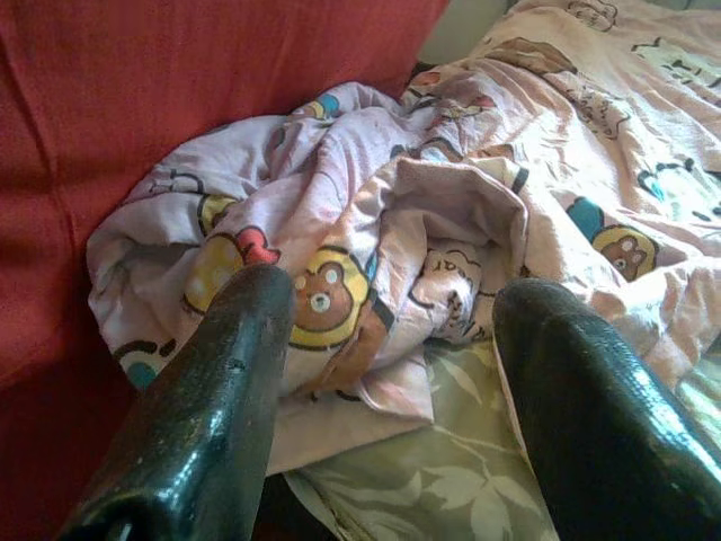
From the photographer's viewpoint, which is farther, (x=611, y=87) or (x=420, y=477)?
(x=611, y=87)

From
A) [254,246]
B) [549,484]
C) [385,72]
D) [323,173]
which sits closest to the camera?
[549,484]

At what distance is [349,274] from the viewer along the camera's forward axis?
1.063 feet

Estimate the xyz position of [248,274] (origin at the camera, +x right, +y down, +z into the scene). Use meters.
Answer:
(-0.024, 0.001, 0.097)

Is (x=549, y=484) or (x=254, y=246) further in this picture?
(x=254, y=246)

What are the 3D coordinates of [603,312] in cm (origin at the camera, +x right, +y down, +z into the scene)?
(18.6, 3.2, 34.8)

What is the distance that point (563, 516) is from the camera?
0.243ft

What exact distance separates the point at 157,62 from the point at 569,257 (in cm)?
35.0

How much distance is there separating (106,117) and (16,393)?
0.755 ft

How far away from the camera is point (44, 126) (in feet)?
0.908

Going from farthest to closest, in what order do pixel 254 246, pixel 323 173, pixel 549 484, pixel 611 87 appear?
pixel 611 87 > pixel 323 173 > pixel 254 246 > pixel 549 484

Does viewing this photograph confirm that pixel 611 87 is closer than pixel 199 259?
No

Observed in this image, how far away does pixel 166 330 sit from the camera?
373 mm

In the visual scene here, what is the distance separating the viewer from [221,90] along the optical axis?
1.362ft

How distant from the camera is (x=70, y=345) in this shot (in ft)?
1.280

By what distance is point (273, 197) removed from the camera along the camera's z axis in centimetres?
39.1

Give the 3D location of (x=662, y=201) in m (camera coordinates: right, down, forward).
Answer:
(0.378, -0.087, 0.568)

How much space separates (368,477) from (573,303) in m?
0.339

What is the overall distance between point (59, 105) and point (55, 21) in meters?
0.050

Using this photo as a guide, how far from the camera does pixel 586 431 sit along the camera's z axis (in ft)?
0.215

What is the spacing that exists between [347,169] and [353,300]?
154 millimetres

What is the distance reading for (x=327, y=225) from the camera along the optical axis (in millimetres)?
350

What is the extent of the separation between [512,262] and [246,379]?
375mm
